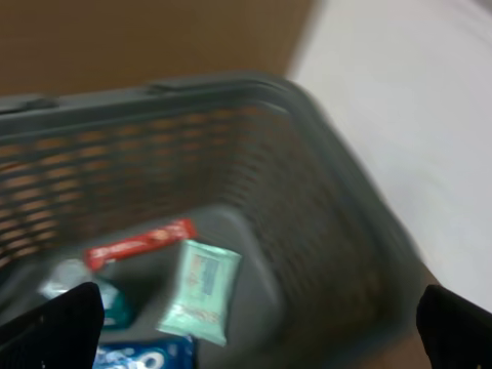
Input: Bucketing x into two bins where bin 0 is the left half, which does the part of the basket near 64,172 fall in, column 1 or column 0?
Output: column 0
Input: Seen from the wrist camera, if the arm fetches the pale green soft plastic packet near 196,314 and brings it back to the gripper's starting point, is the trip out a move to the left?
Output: yes
